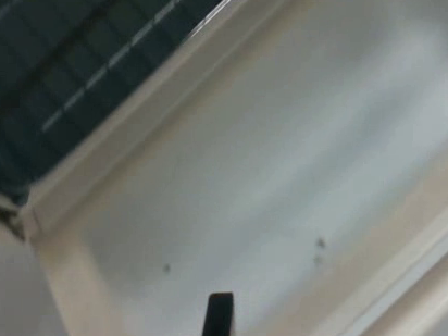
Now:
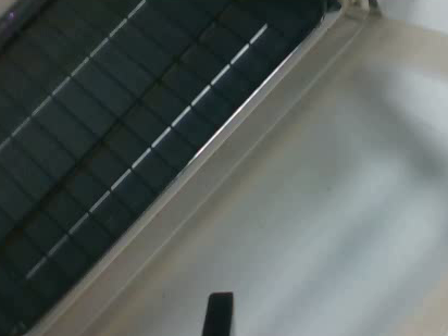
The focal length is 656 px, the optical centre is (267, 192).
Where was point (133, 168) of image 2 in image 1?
[154, 19]
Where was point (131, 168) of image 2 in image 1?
[152, 19]
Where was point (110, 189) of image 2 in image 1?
[130, 41]
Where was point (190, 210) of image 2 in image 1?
[210, 70]
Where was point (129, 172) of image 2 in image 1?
[151, 24]
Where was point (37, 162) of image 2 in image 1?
[55, 9]
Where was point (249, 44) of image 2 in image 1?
out of view
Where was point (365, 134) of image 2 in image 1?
[404, 0]
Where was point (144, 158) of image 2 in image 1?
[166, 10]
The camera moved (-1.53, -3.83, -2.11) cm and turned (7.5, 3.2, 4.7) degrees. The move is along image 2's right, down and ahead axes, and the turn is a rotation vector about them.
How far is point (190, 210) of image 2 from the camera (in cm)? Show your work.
Match in image 1: (210, 70)
Lens distortion: small
With the camera's turn undone = (210, 70) rotated by (-7.5, -3.2, -4.7) degrees = (168, 163)
Shift in y = 163 - 210 = -47 px
Pixels from centre = 163 - 192 = -29 px
Depth = (focal length · move down - pixels from centre · move ahead) / shift = (656 · (-3.83) - (-29) · (-2.11)) / (-47) = (-2512.48 - 61.19) / (-47) = -2573.67 / (-47) = 54.8 cm
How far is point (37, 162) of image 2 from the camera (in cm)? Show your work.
Match in image 1: (55, 9)
Lens distortion: small
With the camera's turn undone = (55, 9) rotated by (-7.5, -3.2, -4.7) degrees = (9, 115)
Shift in y = 115 - 162 = -47 px
Pixels from centre = 115 - 192 = -77 px
Depth = (focal length · move down - pixels from centre · move ahead) / shift = (656 · (-3.83) - (-77) · (-2.11)) / (-47) = (-2512.48 - 162.47) / (-47) = -2674.95 / (-47) = 56.9 cm
